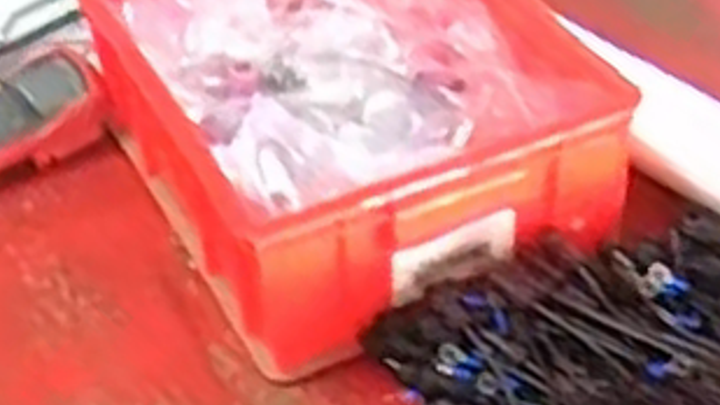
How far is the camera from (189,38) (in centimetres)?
110.6

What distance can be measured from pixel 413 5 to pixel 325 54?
0.120 metres

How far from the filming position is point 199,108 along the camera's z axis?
42.19 inches

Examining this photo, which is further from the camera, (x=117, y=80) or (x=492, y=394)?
(x=117, y=80)

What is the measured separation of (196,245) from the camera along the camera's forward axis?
3.533ft

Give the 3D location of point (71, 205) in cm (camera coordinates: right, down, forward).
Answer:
(-23.9, 0.3, 115.8)

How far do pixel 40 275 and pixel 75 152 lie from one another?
0.545ft

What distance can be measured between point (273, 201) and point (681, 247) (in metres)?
0.293

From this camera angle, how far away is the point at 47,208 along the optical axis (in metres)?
1.153

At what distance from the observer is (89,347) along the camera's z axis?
1.013 m

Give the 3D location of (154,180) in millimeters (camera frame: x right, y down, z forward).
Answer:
(-168, -18, 1145)

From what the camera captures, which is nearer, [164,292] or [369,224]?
[369,224]

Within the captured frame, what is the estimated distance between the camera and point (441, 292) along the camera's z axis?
989mm

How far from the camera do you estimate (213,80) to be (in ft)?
3.552

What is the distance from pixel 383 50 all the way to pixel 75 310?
0.310 m

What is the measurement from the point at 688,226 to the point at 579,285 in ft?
0.341

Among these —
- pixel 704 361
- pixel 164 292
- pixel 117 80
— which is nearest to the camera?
pixel 704 361

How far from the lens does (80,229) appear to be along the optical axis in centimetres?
111.6

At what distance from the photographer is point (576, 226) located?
39.96 inches

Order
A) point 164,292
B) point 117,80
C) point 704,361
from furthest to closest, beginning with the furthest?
1. point 117,80
2. point 164,292
3. point 704,361

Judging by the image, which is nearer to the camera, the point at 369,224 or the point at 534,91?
the point at 369,224

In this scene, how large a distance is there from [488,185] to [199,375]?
0.794 feet

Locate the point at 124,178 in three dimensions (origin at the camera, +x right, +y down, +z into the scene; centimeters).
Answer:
(-19.7, -2.0, 117.3)
